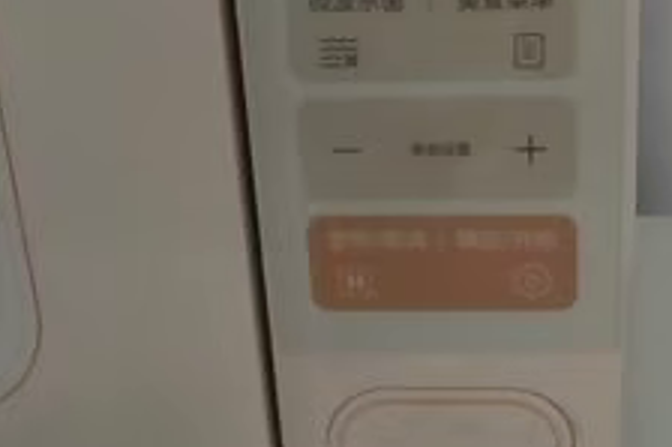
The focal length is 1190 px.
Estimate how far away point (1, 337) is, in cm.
27.3
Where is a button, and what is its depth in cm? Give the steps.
Pixel: (418, 442)
Edges: (331, 441), (571, 441)
Apparent size = 571 − 331 = 240 px
Actual size ≈ 5.6 cm
Distance = focal length × actual size ÷ apparent size = 1190 × 5.6 ÷ 240 = 27.8 cm
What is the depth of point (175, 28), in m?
0.24
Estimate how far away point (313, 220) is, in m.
0.26
